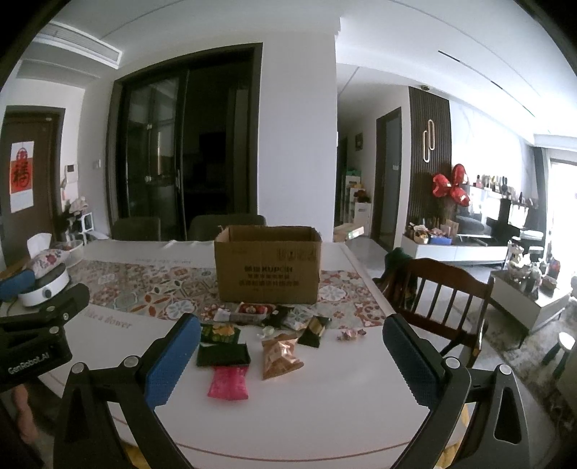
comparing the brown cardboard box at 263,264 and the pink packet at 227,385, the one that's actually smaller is the pink packet.
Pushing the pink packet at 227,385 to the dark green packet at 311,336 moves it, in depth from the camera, farther
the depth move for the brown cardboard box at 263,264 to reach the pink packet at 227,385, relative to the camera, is closer
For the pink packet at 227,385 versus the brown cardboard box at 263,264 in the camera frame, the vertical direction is down.
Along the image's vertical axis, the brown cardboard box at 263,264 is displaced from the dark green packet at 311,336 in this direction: up.
